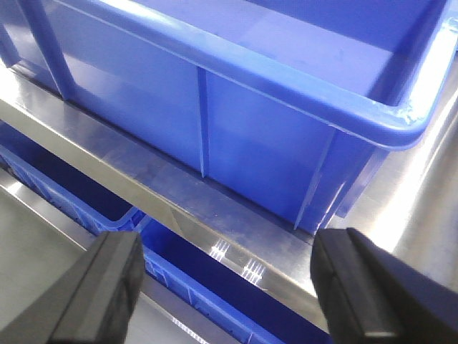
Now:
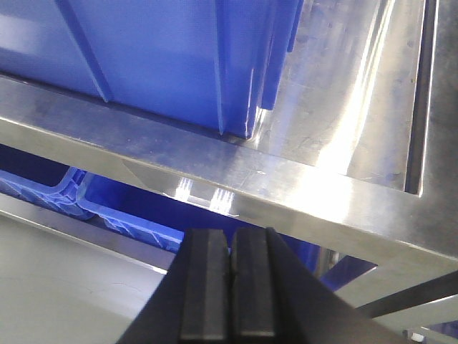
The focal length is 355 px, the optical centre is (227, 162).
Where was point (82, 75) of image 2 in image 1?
[191, 152]
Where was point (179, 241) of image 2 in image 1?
[210, 303]
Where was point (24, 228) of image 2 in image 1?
[65, 247]
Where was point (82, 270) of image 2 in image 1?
hidden
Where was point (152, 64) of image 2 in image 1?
[254, 161]
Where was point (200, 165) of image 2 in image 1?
[273, 253]
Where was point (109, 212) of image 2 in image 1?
[155, 258]
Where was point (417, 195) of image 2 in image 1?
out of view
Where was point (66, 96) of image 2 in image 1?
[172, 164]
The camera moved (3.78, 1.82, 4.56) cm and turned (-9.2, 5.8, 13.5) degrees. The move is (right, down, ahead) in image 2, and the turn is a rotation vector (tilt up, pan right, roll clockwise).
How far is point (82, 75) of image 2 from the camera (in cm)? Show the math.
Same point in image 1: (191, 152)
Lens distortion: small
Without the rotation = (191, 152) rotated by (9.2, -5.8, -13.5) degrees = (145, 107)
Shift in x = 145 − 82 = 63 px
Pixels from centre = 145 − 227 = -82 px
Depth = (focal length × move right − pixels from centre × move ahead) ÷ shift = (355 × 3.78 − (-82) × 4.56) ÷ 63 = (1341.9 − (-373.92)) ÷ 63 = 1715.82 ÷ 63 = 27.2 cm
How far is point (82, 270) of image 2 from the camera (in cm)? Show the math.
Same point in image 1: hidden, so can't triangulate
Estimated depth ≈ 103.9 cm
